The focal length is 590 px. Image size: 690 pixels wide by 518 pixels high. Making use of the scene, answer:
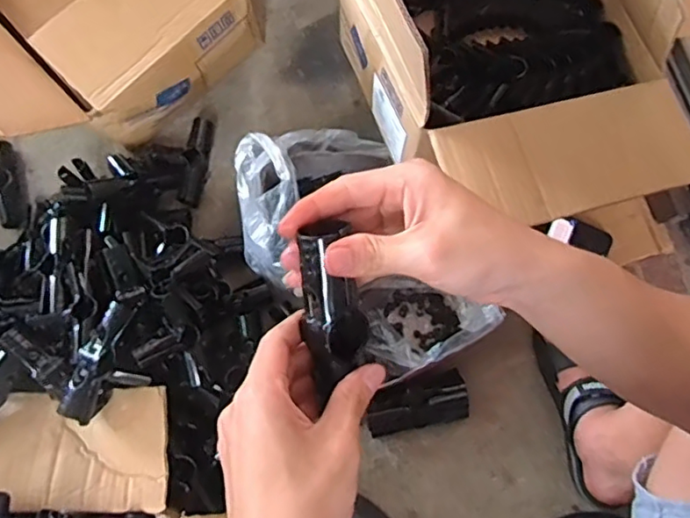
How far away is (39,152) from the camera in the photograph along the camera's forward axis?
2.974 ft

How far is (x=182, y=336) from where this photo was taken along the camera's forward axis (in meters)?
0.68

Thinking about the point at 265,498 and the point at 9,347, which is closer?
the point at 265,498

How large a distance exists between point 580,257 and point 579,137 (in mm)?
364

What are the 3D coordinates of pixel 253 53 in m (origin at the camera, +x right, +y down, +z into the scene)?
(-0.146, -0.327, 0.939)

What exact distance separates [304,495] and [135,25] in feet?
2.40

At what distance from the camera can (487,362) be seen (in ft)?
2.63

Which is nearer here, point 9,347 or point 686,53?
point 9,347

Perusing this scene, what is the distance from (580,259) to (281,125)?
64.9cm

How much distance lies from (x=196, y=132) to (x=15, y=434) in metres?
0.47

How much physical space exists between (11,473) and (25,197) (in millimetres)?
400

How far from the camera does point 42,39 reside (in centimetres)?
80.9

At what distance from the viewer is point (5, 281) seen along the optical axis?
81.3cm

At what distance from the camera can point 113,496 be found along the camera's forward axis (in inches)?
25.69

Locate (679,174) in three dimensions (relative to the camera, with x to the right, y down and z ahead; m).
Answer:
(0.376, -0.095, 0.661)

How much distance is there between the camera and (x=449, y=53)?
73.8 centimetres

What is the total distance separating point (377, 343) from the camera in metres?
0.77

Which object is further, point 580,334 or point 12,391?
point 12,391

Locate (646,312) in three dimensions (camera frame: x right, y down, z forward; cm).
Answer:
(18.6, 3.3, 36.4)

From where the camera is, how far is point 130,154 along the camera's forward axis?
2.886 feet

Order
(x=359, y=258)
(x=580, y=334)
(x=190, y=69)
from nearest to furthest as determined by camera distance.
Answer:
1. (x=359, y=258)
2. (x=580, y=334)
3. (x=190, y=69)

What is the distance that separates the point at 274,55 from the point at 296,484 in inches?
31.12

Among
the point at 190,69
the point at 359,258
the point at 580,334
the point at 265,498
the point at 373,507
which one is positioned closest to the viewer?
the point at 265,498
